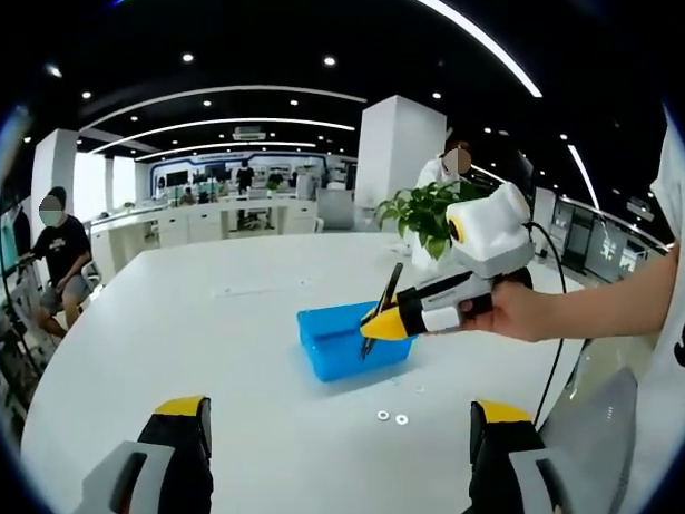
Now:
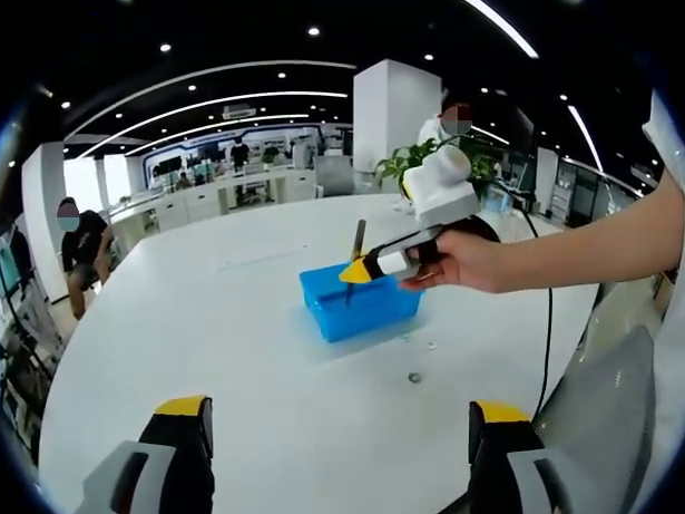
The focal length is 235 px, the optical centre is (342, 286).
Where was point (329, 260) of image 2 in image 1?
[329, 300]
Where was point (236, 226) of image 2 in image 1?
[237, 253]
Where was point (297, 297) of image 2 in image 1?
[293, 334]
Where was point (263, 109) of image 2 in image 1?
[272, 134]
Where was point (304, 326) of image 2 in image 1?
[298, 363]
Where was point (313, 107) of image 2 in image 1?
[321, 138]
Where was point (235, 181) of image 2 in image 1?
[238, 204]
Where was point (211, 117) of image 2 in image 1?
[221, 136]
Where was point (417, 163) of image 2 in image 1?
[418, 206]
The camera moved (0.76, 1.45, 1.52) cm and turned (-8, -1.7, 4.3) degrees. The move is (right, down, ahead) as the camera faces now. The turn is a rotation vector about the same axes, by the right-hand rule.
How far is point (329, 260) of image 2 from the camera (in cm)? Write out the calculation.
Same point in image 1: (329, 300)
Lens distortion: small
Without the rotation = (329, 300) rotated by (8, 1.7, -4.3) degrees = (336, 268)
Parallax in y = 268 - 260 = 8 px, too small to triangulate
Estimated depth: about 53.6 cm
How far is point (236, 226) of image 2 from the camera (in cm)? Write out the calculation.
Same point in image 1: (237, 253)
Lens distortion: too large to triangulate
Estimated depth: about 78.2 cm
